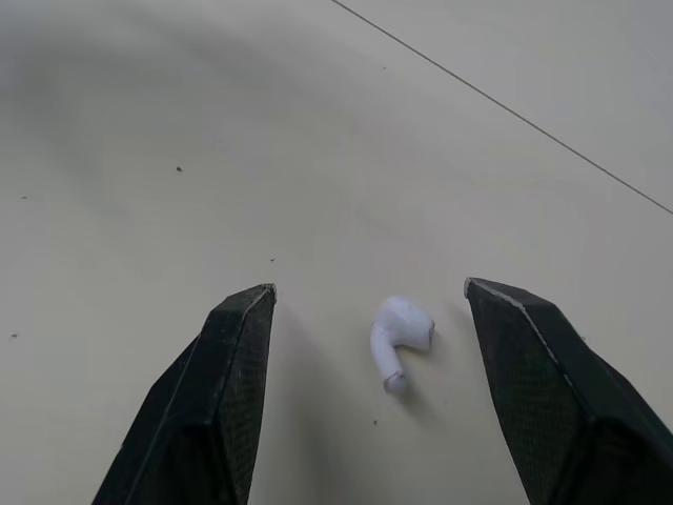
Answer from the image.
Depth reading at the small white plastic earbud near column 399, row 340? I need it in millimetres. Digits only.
111
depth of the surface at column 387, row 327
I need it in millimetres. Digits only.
111
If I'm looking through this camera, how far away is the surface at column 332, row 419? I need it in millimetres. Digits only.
100
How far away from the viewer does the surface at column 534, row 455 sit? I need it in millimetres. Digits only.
69
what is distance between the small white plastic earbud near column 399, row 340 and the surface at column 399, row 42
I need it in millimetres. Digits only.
171
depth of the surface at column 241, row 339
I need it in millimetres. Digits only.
71
